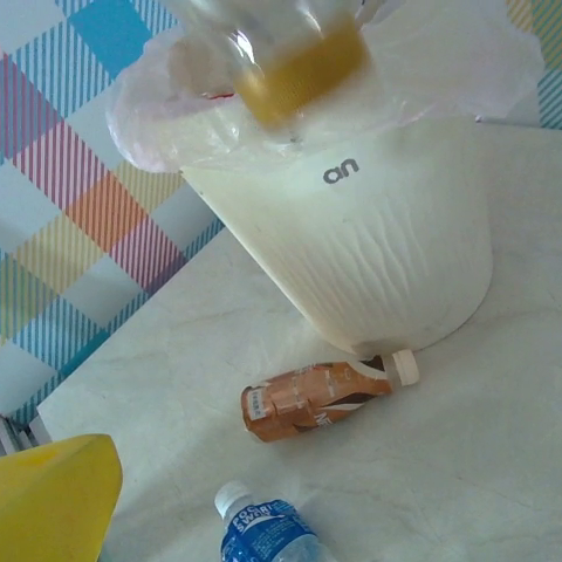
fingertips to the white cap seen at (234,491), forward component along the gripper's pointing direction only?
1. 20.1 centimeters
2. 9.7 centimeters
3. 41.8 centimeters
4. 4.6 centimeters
1. 20.1 centimeters
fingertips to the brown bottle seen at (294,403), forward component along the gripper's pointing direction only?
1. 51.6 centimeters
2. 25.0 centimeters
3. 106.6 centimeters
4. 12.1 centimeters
2. 25.0 centimeters
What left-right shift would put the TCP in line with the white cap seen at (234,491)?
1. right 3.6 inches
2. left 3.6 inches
2. left 3.6 inches
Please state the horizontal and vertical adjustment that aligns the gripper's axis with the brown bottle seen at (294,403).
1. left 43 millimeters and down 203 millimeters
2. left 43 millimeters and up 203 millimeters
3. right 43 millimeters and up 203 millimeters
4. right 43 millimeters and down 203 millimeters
1. left 43 millimeters and down 203 millimeters
